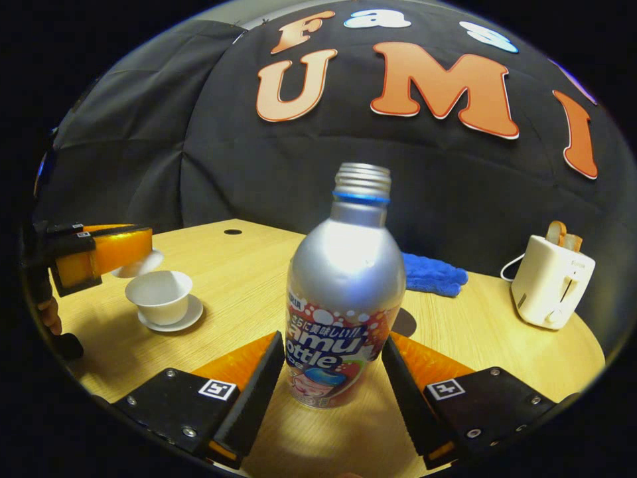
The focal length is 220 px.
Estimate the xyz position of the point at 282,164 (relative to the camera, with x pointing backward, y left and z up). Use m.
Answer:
(-0.570, 0.105, 0.241)

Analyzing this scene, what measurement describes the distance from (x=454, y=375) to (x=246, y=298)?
0.282m

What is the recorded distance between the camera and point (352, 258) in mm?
92

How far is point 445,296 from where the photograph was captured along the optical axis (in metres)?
0.340

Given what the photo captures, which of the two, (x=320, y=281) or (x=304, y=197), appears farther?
(x=304, y=197)

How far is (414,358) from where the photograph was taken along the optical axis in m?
0.099

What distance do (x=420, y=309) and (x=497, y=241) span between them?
0.970 ft

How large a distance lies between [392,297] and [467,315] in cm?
30.2

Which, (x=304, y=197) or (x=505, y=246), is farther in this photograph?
(x=304, y=197)

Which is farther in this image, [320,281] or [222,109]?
[222,109]

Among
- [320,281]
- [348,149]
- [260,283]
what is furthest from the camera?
[348,149]

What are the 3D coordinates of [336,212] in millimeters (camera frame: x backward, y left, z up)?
(-103, -9, 15)

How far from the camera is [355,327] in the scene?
0.303ft

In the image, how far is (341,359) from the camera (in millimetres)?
100

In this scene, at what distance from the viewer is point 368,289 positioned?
0.088 meters

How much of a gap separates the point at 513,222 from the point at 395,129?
1.216ft

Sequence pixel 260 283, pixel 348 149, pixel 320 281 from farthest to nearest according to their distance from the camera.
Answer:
pixel 348 149 > pixel 260 283 > pixel 320 281

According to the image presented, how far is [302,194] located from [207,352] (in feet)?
1.617

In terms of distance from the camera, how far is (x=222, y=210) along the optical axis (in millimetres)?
733

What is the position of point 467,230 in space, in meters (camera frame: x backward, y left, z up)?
(-0.406, -0.343, 0.026)

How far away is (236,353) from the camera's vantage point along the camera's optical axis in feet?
0.360

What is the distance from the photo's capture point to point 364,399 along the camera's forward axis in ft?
0.444

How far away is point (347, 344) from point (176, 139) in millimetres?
958
